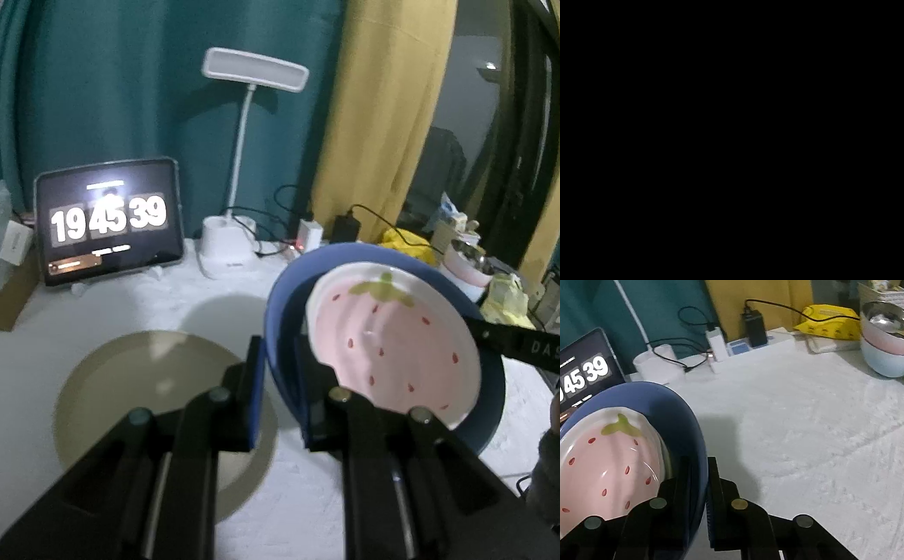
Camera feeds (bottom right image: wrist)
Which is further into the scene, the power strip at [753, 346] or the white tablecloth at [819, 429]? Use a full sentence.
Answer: Ranking the power strip at [753, 346] and the white tablecloth at [819, 429] by depth, the farther comes out as the power strip.
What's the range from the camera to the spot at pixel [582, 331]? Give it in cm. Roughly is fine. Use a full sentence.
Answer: The range from the camera to the spot at pixel [582, 331] is 40 cm.
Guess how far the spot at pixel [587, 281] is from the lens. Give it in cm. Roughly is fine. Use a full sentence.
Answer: The depth of the spot at pixel [587, 281] is 29 cm.
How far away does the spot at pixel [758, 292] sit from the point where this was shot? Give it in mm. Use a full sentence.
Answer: Along the camera's viewing axis, the spot at pixel [758, 292] is 372 mm out.
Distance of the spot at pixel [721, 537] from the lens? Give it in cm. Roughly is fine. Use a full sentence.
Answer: The z-distance from the camera to the spot at pixel [721, 537] is 7 cm.
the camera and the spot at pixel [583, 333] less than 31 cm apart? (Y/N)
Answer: N
